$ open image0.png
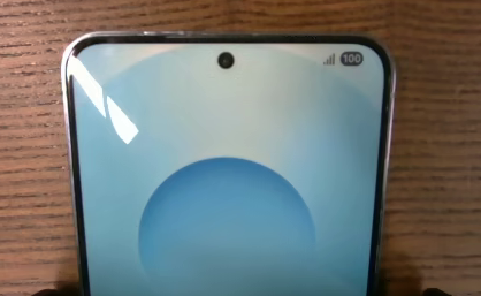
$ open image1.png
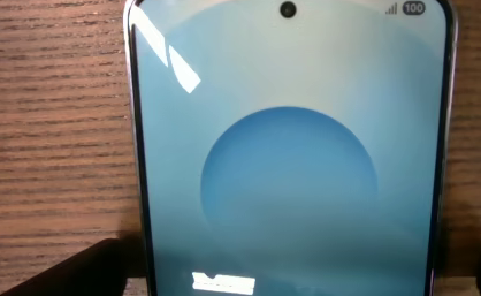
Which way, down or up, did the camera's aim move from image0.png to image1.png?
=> down
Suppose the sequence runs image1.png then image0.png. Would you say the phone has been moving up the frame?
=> no
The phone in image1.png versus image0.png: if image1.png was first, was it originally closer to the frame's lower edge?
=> no
